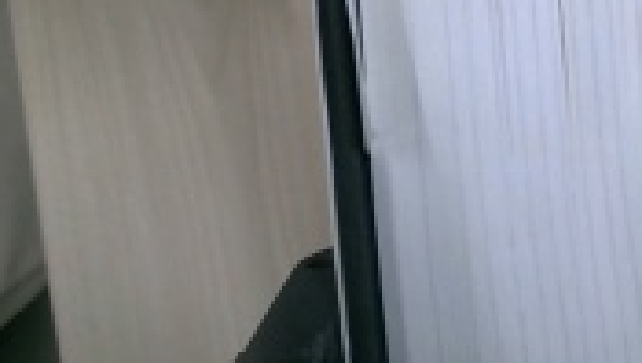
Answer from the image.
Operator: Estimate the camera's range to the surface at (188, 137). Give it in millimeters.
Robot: 305
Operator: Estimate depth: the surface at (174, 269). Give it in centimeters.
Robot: 29.8
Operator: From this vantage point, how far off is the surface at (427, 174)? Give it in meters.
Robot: 0.077
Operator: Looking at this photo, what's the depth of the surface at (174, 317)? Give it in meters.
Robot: 0.295
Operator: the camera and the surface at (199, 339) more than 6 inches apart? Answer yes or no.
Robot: yes
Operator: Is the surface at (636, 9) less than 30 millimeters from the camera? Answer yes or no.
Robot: no
